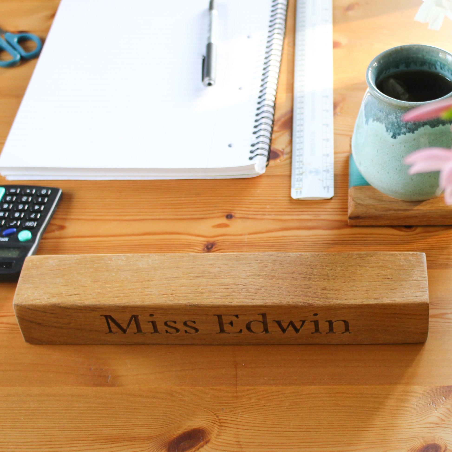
Distance of the pen clip from the lens? Say it as you would aloud. sixty-two centimetres
The spot at [312, 321] is it farther from camera than the spot at [282, 96]? no
Depth to the wooden name plaque, please. Say it as you would aloud. forty-eight centimetres
Checking: how far is the spot at [411, 367] from my camera right now? Say it as you would aloud. forty-eight centimetres
